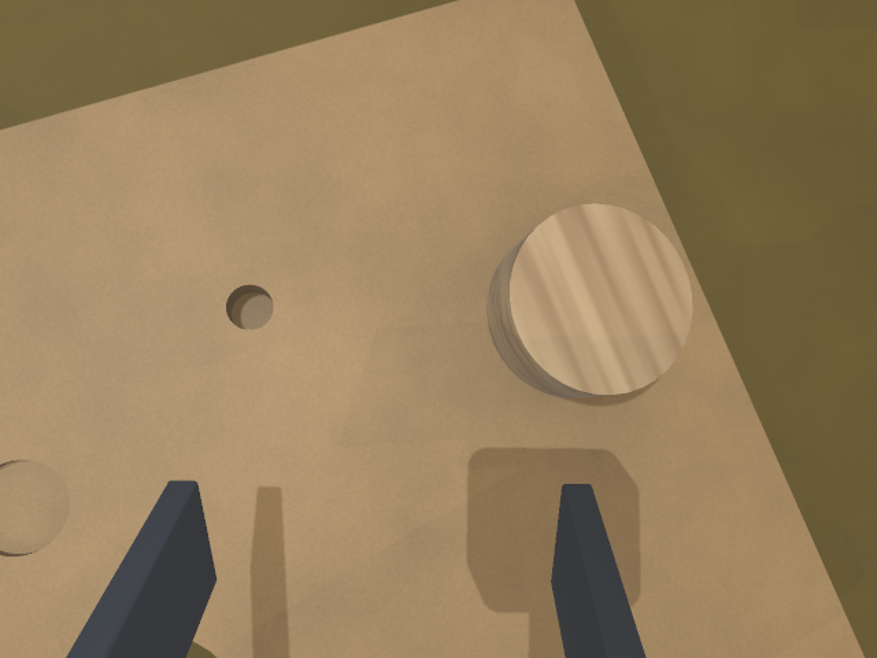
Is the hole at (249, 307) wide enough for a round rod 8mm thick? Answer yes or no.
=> Yes
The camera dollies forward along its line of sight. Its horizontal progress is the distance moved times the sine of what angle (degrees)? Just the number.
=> 13
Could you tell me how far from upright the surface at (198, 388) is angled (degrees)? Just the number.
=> 90
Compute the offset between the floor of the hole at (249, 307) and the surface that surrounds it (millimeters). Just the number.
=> 10
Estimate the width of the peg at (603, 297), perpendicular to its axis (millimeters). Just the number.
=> 46
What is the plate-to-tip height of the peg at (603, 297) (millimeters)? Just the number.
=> 22
